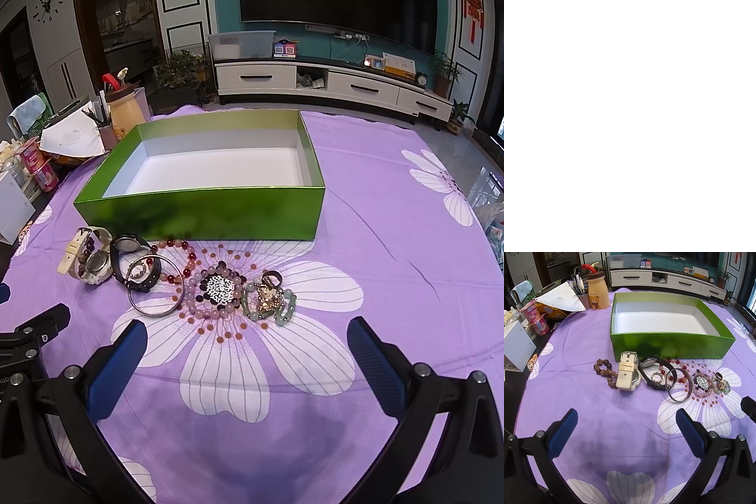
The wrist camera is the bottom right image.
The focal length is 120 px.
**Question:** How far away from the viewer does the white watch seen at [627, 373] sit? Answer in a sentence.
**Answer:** The white watch seen at [627, 373] sits about 16.3cm away.

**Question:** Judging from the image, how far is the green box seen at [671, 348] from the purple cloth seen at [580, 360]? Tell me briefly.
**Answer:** ~19.2cm

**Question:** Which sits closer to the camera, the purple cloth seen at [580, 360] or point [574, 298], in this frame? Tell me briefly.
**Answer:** Going with the purple cloth seen at [580, 360].

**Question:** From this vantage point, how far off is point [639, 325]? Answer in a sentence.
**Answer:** The depth is 30.1cm.

